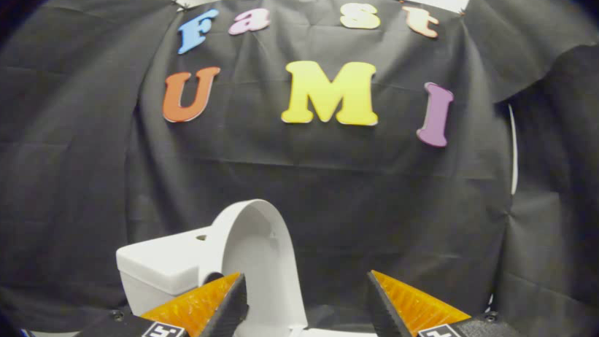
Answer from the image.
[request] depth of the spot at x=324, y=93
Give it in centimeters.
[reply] ~85.6 cm.
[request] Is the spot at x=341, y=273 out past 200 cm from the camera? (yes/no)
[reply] No.
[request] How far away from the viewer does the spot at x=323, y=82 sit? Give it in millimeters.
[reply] ~858 mm.
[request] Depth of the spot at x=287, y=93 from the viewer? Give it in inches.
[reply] ~34.4 in.
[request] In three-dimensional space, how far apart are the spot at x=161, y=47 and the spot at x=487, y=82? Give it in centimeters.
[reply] ~159.5 cm.
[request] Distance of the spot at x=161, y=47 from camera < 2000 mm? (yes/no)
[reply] Yes.
